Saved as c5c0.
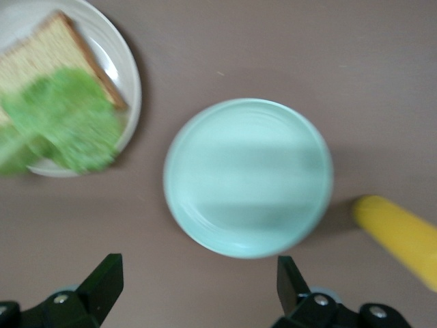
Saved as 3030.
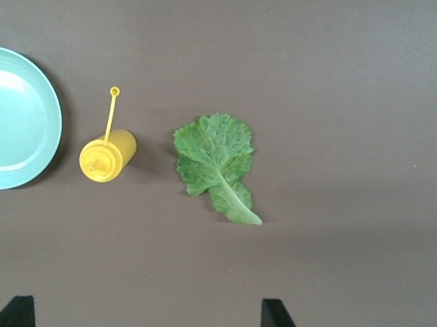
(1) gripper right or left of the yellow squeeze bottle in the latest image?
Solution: right
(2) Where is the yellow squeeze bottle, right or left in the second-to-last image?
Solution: right
